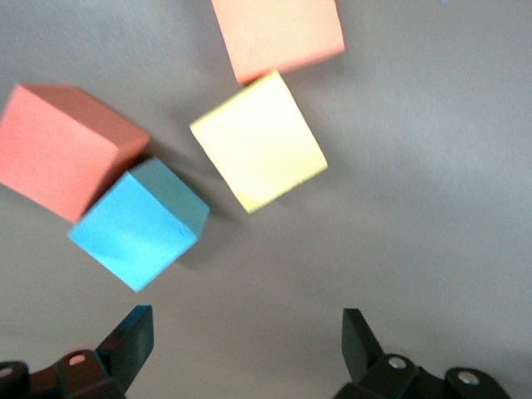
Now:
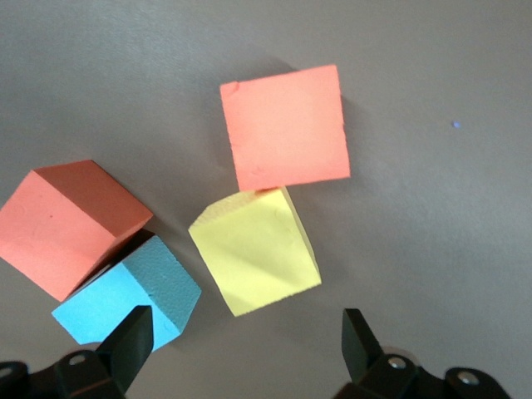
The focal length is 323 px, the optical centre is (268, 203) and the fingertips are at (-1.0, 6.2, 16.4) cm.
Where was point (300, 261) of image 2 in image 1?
[304, 146]
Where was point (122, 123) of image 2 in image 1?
[102, 42]
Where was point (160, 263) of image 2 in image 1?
[165, 181]
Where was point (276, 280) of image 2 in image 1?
[283, 169]
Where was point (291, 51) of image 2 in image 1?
out of view
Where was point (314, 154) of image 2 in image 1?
[306, 26]
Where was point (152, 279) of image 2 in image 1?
[162, 192]
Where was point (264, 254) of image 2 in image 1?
[268, 143]
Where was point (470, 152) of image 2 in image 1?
[459, 29]
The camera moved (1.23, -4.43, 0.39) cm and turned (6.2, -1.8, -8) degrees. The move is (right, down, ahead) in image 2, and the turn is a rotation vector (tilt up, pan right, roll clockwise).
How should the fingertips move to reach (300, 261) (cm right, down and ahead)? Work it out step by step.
Match in image 1: (304, 146)
Lens distortion: small
Corrected for the turn = (304, 146) rotated by (-6.2, 1.8, 8) degrees = (319, 187)
Disparity in y = 187 - 261 = -74 px
Pixels from centre = 187 - 203 = -16 px
Depth = (focal length * move down - pixels from centre * move ahead) / disparity = (323 * (-4.43) - (-16) * 0.39) / (-74) = (-1430.89 - (-6.24)) / (-74) = -1424.65 / (-74) = 19.3 cm
Right of the camera = (x - centre x) * depth / focal length = (300 - 268) * 19.3 / 323 = 1.9 cm
Down from the camera = (y - centre y) * depth / focal length = (261 - 203) * 19.3 / 323 = 3.5 cm
From the fingertips = (right, down, depth) - fingertips = (1.9, 3.5, 19.3) - (-1.0, 6.2, 16.4) = (2.9, -2.7, 2.9) cm
Between the fingers? no
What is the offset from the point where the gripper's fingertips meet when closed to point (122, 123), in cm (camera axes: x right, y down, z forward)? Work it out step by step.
Match in image 1: (102, 42)
Lens distortion: small
Corrected for the turn = (102, 42) rotated by (-6.2, 1.8, 8) degrees = (142, 66)
Disparity in y = 66 - 123 = -57 px
Pixels from centre = 66 - 203 = -137 px
Depth = (focal length * move down - pixels from centre * move ahead) / disparity = (323 * (-4.43) - (-137) * 0.39) / (-57) = (-1430.89 - (-53.43)) / (-57) = -1377.46 / (-57) = 24.2 cm
Right of the camera = (x - centre x) * depth / focal length = (122 - 268) * 24.2 / 323 = -10.9 cm
Down from the camera = (y - centre y) * depth / focal length = (123 - 203) * 24.2 / 323 = -6.0 cm
From the fingertips = (right, down, depth) - fingertips = (-10.9, -6.0, 24.2) - (-1.0, 6.2, 16.4) = (-9.9, -12.2, 7.8) cm
Between the fingers? no
